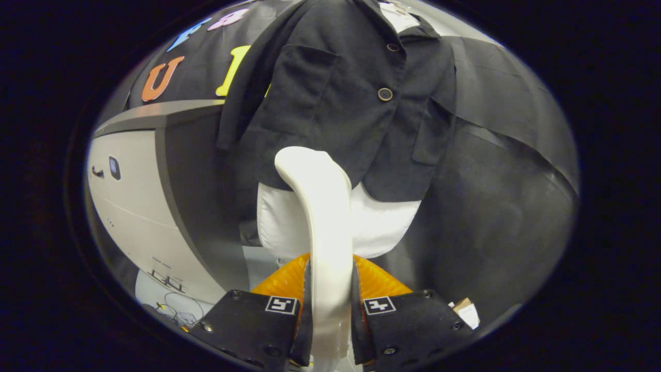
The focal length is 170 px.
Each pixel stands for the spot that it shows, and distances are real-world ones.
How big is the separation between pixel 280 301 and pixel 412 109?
0.316 meters

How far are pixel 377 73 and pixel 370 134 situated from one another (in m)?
0.116

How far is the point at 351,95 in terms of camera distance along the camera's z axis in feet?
0.630

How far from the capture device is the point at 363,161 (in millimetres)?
241

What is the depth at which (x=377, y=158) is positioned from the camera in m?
0.253

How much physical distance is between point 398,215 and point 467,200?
1.146 feet

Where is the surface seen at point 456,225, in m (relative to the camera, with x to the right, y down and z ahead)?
(0.434, 0.149, 0.461)

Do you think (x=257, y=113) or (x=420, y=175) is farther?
(x=420, y=175)

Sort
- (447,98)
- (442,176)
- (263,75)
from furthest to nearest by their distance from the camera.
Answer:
(442,176) → (447,98) → (263,75)

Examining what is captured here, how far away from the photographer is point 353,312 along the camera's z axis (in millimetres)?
60

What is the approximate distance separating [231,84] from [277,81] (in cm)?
8.4

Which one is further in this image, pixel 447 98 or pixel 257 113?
pixel 447 98

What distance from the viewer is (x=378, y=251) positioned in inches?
13.88

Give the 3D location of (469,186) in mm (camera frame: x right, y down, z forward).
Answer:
(456, -11, 425)

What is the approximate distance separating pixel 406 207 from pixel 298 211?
209mm

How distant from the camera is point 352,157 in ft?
0.771

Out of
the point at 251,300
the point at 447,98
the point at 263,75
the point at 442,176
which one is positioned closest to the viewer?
the point at 251,300

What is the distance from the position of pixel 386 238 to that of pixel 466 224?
356mm

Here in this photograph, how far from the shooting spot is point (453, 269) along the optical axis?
1.411ft

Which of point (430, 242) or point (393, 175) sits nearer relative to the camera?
point (393, 175)

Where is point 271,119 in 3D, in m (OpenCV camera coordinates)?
(-0.083, -0.104, 0.188)

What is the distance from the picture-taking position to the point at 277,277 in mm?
93

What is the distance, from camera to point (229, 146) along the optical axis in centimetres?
21.6
